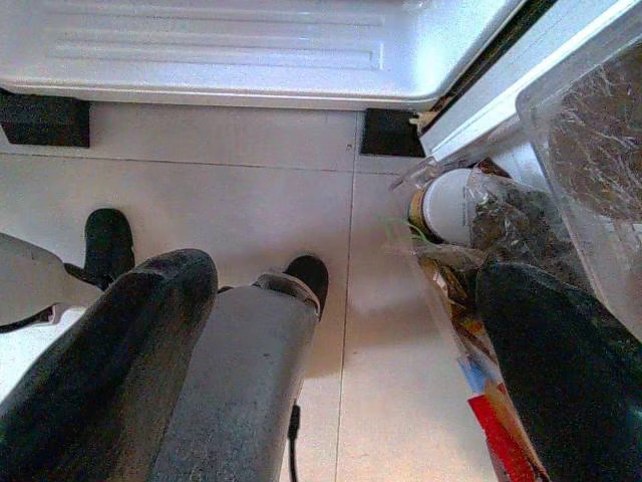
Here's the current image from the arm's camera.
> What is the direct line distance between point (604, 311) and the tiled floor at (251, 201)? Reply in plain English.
Straight line: 587 millimetres.
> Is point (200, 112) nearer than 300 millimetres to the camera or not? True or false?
False
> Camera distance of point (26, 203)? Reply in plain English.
I'd estimate 641 millimetres.
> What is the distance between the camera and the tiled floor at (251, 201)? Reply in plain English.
About 632 millimetres from the camera.
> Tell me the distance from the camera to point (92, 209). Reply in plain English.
Roughly 639 millimetres from the viewpoint.
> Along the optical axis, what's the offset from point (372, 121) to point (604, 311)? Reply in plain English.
Around -515 millimetres, I think.
